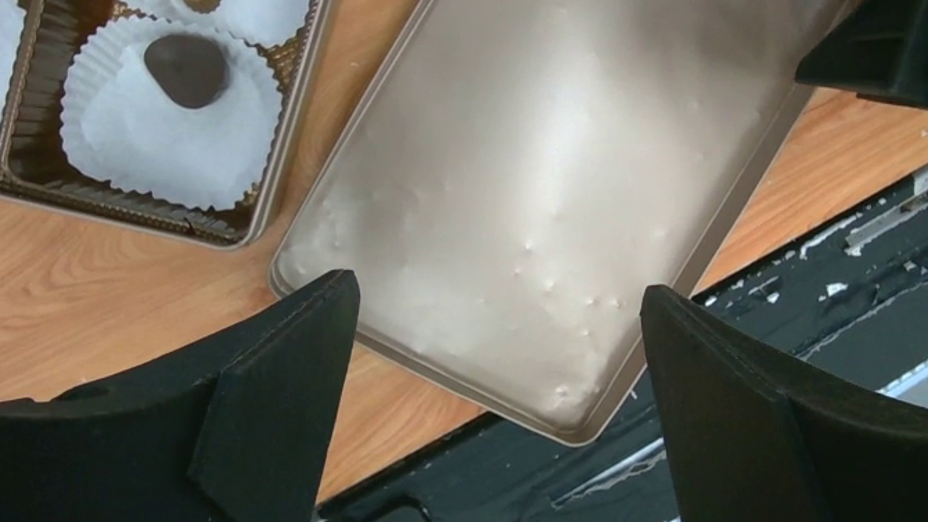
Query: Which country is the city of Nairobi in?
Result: Kenya
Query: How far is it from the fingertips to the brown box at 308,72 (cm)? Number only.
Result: 14.6
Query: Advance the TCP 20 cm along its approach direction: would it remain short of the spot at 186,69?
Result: no
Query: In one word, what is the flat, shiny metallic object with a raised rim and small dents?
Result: Tray
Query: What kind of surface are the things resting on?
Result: They are resting on a light brown surface with a wood grain.
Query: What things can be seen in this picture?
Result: There is a dented metallic tray, a brown container holding white paper liners and a small dark brown piece, a wood-grain surface, a worn black edge, and black gripper fingers.
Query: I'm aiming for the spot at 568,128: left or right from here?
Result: right
